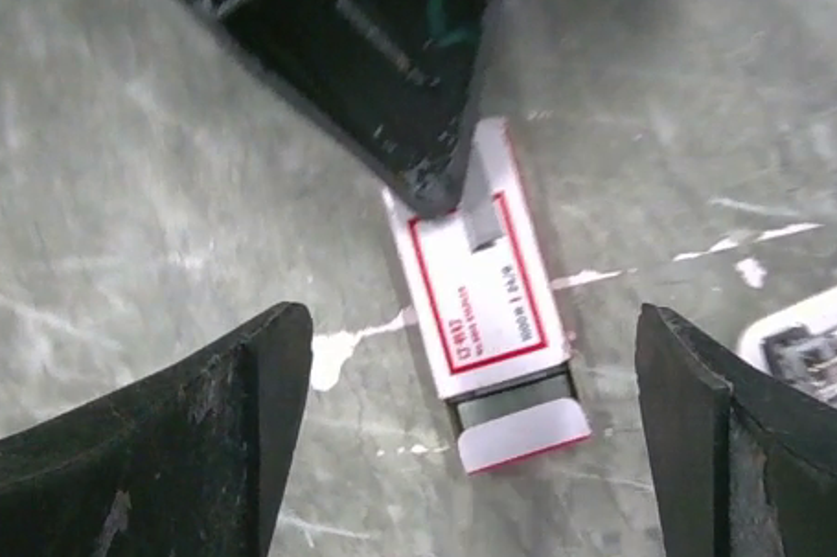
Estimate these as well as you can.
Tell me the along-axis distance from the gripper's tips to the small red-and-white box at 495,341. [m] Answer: 0.031 m.
